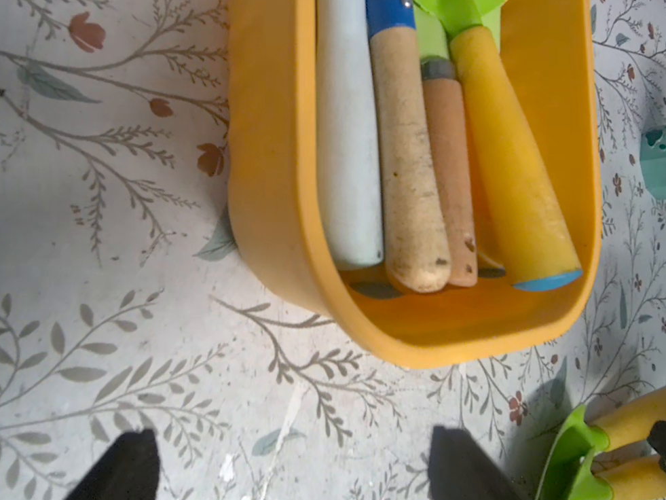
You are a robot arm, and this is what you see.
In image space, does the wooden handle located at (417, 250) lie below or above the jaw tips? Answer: above
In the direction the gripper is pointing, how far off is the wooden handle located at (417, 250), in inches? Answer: 2.7 inches
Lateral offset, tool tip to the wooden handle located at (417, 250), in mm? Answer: 45 millimeters right
